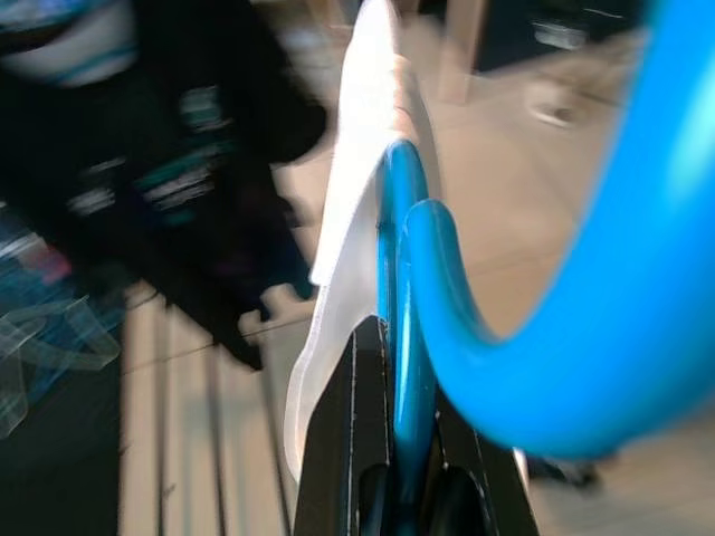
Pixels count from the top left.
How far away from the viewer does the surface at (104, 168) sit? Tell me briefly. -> The estimated depth of the surface at (104, 168) from the camera is 518 millimetres.
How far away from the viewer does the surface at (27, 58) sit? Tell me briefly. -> The estimated depth of the surface at (27, 58) from the camera is 421 millimetres.
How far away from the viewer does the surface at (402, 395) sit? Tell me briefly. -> The estimated depth of the surface at (402, 395) from the camera is 69 millimetres.
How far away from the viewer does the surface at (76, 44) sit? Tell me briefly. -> The estimated depth of the surface at (76, 44) from the camera is 445 millimetres.
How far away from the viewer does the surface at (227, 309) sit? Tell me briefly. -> The estimated depth of the surface at (227, 309) from the camera is 818 millimetres.
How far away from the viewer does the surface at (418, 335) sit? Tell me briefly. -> The estimated depth of the surface at (418, 335) from the camera is 69 millimetres.
